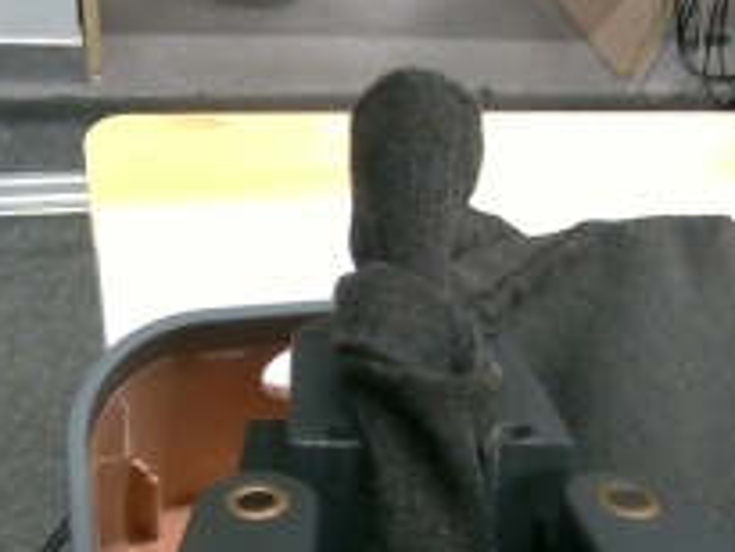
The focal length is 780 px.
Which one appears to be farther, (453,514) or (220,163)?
(220,163)

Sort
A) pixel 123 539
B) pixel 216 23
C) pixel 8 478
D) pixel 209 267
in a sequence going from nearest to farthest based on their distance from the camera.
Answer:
pixel 123 539, pixel 209 267, pixel 8 478, pixel 216 23

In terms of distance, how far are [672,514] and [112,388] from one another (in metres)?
0.15

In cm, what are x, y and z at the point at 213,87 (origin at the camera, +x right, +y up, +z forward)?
(-29.0, 34.9, 146.3)

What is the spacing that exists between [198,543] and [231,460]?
0.622ft

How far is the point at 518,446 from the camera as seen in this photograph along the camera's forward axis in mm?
79

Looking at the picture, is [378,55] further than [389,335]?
Yes

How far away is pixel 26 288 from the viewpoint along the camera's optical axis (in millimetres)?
1061

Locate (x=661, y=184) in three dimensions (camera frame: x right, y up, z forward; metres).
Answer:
(0.165, 0.051, 0.456)

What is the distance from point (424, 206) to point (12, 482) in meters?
0.91

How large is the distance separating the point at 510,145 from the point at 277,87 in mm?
1092

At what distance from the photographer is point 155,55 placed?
58.76 inches

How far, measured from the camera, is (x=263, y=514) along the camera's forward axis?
0.225 ft

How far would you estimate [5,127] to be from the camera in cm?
126.8

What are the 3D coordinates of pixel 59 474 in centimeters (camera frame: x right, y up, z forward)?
(-36.8, -23.7, 88.8)

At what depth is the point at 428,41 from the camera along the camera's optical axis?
5.722 feet

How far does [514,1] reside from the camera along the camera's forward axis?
1964mm

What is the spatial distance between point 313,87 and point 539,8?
73.3 cm

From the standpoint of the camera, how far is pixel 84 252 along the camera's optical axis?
3.702ft

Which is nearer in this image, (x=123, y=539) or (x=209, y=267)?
(x=123, y=539)

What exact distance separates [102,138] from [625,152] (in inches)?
12.35

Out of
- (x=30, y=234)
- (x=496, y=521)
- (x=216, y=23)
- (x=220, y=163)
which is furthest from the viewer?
(x=216, y=23)

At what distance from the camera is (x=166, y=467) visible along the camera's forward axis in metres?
0.24
